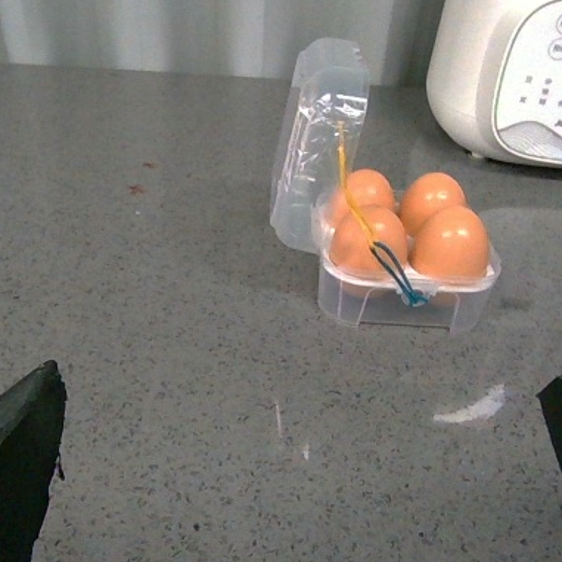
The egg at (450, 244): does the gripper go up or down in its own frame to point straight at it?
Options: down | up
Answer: down
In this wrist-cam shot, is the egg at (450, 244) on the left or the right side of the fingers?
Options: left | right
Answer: right
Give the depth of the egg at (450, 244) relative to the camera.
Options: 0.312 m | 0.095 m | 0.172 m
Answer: 0.312 m
